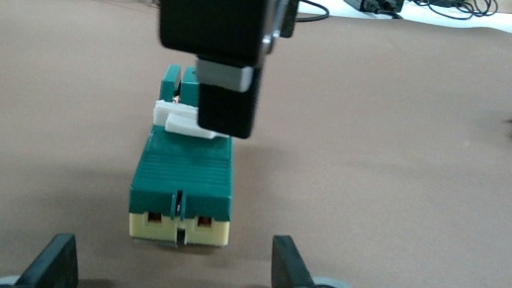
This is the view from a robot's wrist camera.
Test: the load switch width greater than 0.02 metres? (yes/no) Yes.
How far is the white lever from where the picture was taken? 0.179 metres.
